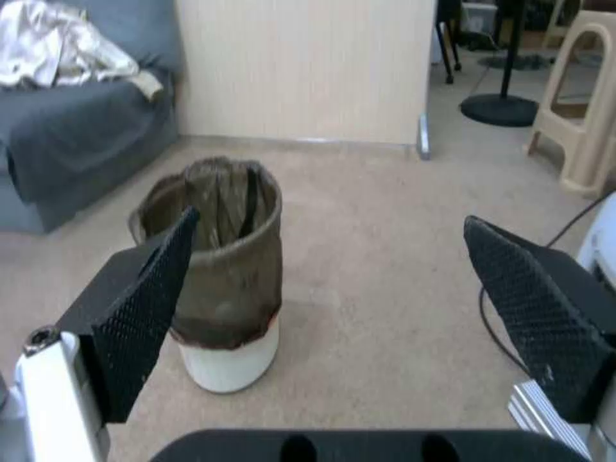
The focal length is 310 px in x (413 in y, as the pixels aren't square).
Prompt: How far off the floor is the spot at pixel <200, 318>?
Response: ~5.9 inches.

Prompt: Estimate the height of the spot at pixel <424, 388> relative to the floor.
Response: ~0.0 inches.

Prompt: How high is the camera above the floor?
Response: ~18.9 inches.

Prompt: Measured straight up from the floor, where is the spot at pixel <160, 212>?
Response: ~8.6 inches.

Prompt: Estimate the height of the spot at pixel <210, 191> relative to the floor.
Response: ~8.5 inches.

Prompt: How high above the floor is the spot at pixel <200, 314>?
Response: ~6.2 inches.

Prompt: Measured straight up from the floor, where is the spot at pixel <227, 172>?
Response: ~9.6 inches.

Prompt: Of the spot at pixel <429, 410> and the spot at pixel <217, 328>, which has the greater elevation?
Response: The spot at pixel <217, 328>.

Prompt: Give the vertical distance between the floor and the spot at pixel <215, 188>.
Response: ~8.6 inches.

